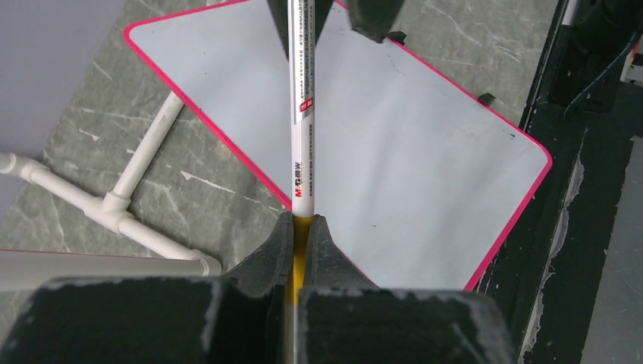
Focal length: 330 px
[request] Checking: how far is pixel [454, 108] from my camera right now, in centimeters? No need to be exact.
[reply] roughly 39cm
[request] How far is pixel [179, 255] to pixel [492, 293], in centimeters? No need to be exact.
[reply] roughly 40cm
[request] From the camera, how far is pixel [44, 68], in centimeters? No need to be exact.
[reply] roughly 53cm
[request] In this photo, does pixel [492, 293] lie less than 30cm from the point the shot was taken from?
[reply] nope
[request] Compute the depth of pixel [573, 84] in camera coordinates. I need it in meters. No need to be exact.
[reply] roughly 0.42m
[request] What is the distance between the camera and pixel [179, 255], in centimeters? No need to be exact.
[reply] roughly 44cm
